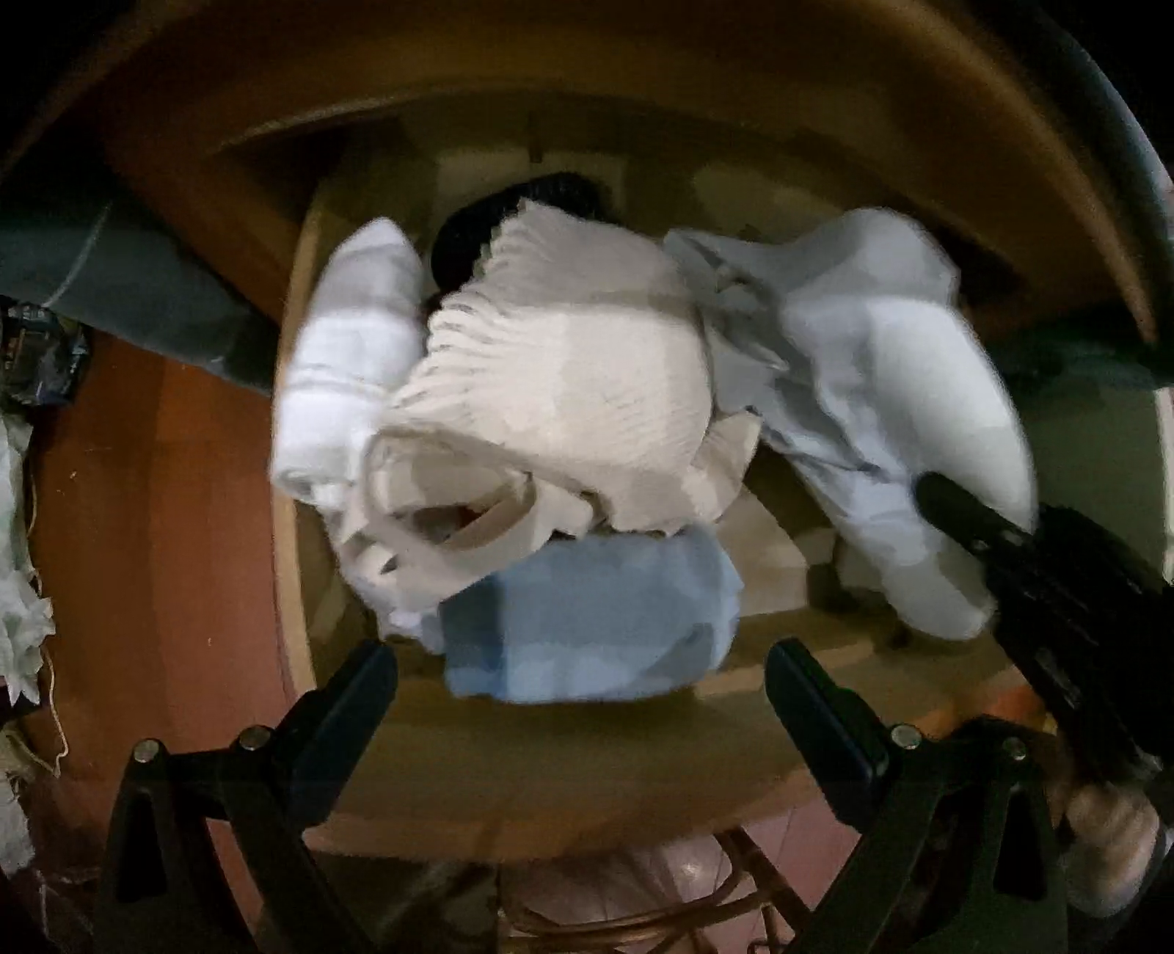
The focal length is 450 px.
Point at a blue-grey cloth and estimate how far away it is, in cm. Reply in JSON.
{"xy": [621, 614], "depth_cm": 12.7}
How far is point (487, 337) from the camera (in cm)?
11.7
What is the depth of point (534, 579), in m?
0.125
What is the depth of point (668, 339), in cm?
13.5
